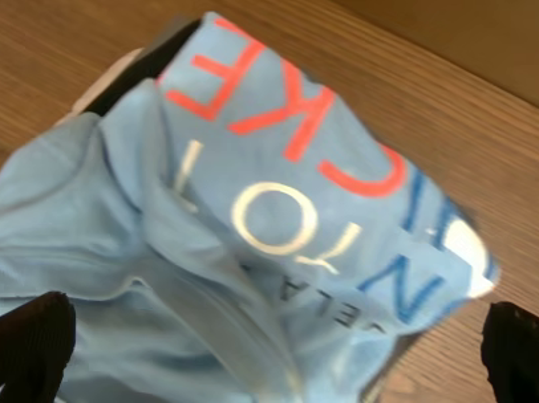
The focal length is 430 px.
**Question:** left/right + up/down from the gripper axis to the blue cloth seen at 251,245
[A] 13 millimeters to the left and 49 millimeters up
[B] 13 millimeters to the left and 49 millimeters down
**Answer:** [B]

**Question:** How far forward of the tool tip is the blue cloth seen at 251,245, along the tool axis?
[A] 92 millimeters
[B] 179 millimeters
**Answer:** [A]

